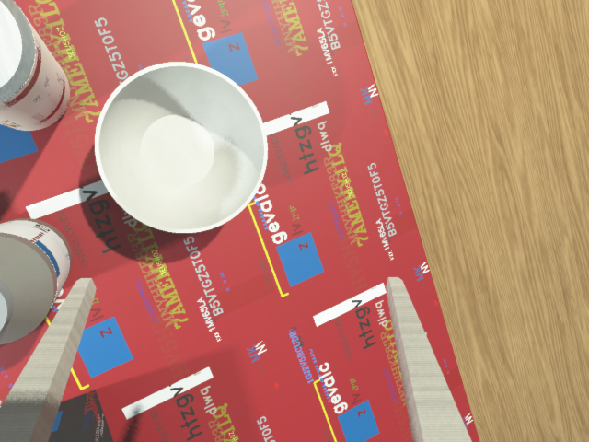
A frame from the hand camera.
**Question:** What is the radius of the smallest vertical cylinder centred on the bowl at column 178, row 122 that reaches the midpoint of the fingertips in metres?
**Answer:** 0.040

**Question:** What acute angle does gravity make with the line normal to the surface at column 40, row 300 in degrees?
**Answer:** 58

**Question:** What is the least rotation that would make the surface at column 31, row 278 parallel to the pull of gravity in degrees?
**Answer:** 32

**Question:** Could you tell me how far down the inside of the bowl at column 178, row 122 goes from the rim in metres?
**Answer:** 0.050

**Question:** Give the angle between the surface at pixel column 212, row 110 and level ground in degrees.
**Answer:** 54

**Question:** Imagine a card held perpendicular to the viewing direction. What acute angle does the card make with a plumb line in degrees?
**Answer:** 70

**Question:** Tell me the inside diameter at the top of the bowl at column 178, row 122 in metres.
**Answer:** 0.099

